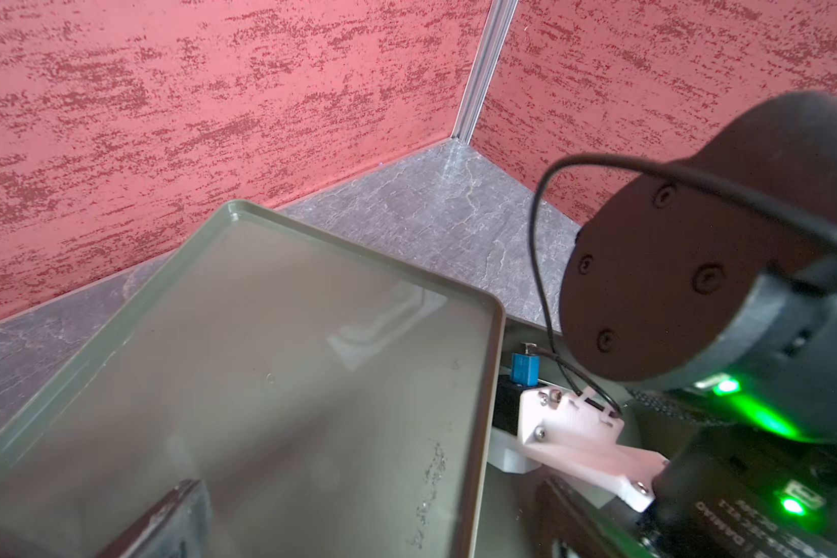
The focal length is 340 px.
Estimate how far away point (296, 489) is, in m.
0.15
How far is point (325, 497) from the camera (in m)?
0.15
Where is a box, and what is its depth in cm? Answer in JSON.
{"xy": [256, 342], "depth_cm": 18.7}
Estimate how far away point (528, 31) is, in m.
0.62
